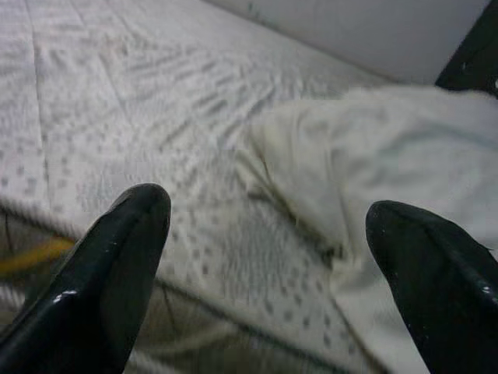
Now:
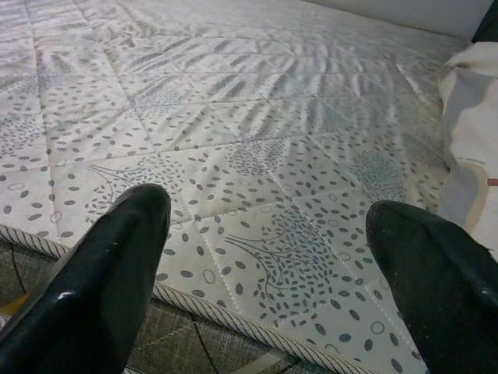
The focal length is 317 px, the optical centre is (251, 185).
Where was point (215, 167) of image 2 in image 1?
[193, 169]
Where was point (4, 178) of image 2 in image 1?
[2, 155]
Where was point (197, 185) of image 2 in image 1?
[176, 183]
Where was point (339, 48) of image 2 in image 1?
[313, 82]
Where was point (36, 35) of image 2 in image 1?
[35, 30]
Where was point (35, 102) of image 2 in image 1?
[32, 92]
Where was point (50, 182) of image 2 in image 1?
[45, 164]
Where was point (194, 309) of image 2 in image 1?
[166, 281]
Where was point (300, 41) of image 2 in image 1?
[279, 71]
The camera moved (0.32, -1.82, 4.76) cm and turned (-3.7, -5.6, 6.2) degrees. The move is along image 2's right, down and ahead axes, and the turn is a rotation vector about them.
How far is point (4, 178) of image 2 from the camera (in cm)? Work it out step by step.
Match in image 1: (2, 155)
Lens distortion: small
Corrected for the turn = (2, 155) rotated by (3.7, 5.6, -6.2) degrees = (45, 161)
Parallax in x = 45 - 4 = 41 px
Pixels from centre = 45 - 251 = -206 px
Depth = (focal length * move right - pixels from centre * move ahead) / parallax = (317 * 0.32 - (-206) * 4.76) / 41 = (101.44 - (-980.56)) / 41 = 1082 / 41 = 26.4 cm
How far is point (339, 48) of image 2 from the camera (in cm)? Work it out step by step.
Match in image 1: (313, 82)
Lens distortion: small
Corrected for the turn = (313, 82) rotated by (3.7, 5.6, -6.2) degrees = (334, 48)
Parallax in x = 334 - 339 = -5 px, too small to triangulate
Depth ≈ 79.2 cm
